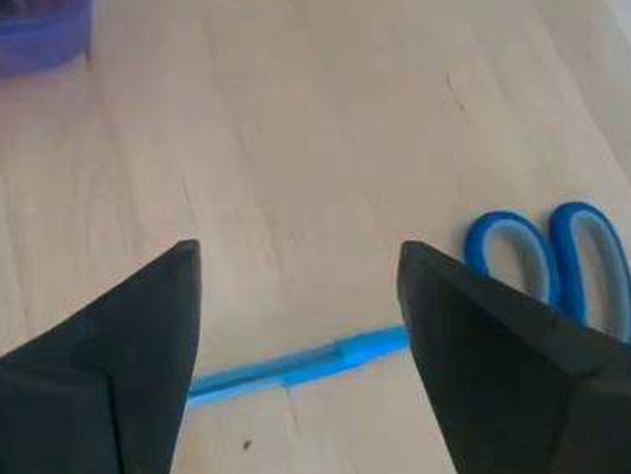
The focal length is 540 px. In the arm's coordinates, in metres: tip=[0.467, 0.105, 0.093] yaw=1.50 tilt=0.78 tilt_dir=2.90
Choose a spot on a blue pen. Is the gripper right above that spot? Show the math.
Blue pen: pixel (289, 367)
Where the gripper would land: (236, 337)
Gap right in the image ≈ 0.020 m
Gap up in the image ≈ -0.010 m
Image right, in the arm's axes = (cos(yaw), sin(yaw)) = (cos(1.50), sin(1.50)) = (0.071, 0.997)
Image up, in the arm's axes = (-sin(yaw), cos(yaw)) = (-0.997, 0.071)
Move = gap right * image right + gap up * image up = 0.020 * (0.071, 0.997) + (-0.010) * (-0.997, 0.071) = (0.011, 0.019) m
Goal = tip + move = (0.467, 0.105) + (0.011, 0.019) = (0.478, 0.124) m
Length of the move = sqrt(0.011^2 + 0.019^2) = 0.022 m
Lined up (within 0.02 m)? 0.022 >= 0.02, so no
